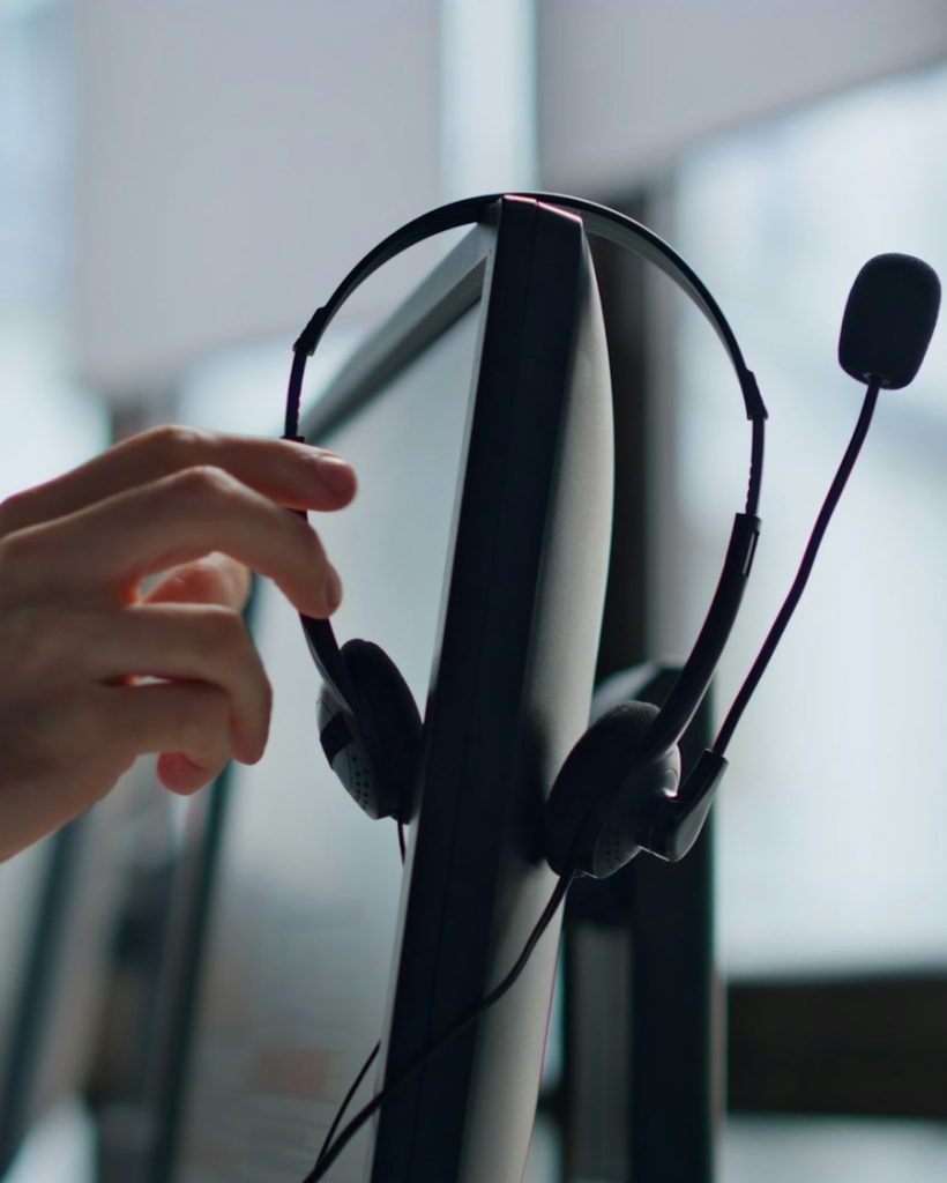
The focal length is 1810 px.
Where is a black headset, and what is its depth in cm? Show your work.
Pixel: (629, 737)
Edges: (526, 193), (563, 875)
Size in pixels = sqrt((563 - 526)^2 + (875 - 193)^2) = 683 px
Physical size ≈ 18.7 cm
Distance = focal length * physical size / size in pixels = 1810 * 18.7 / 683 = 49.6 cm
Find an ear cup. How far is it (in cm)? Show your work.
Pixel: (382, 733)
Edges: (370, 642), (389, 816)
Size in pixels = sqrt((389 - 370)^2 + (816 - 642)^2) = 175 px
Physical size ≈ 4.8 cm
Distance = focal length * physical size / size in pixels = 1810 * 4.8 / 175 = 49.6 cm
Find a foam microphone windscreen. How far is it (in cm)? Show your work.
Pixel: (889, 319)
Edges: (869, 381), (908, 254)
Size in pixels = sqrt((908 - 869)^2 + (381 - 254)^2) = 133 px
Physical size ≈ 4.0 cm
Distance = focal length * physical size / size in pixels = 1810 * 4.0 / 133 = 54.4 cm
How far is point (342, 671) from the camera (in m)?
0.502
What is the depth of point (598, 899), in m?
0.683
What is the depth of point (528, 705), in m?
0.458
